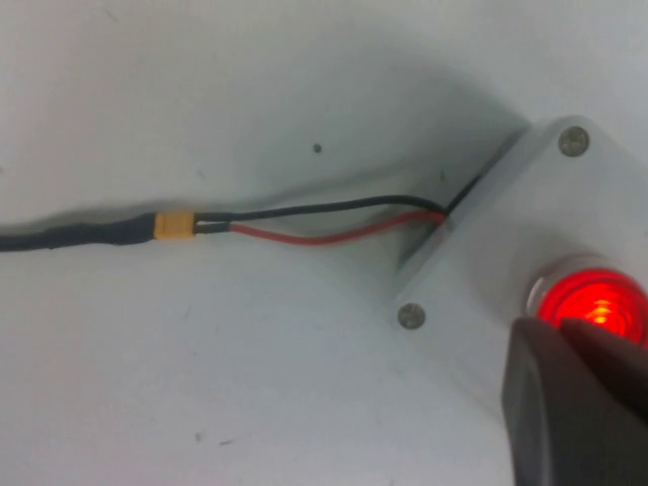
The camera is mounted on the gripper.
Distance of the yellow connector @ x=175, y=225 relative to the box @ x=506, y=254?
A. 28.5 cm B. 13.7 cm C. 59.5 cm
B
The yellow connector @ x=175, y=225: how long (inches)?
0.6 in.
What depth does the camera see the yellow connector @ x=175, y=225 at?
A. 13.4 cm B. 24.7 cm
B
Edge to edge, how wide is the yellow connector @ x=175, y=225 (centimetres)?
1.1 cm.
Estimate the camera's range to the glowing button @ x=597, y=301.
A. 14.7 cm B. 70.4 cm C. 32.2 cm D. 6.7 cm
A
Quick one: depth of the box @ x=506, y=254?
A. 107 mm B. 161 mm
B
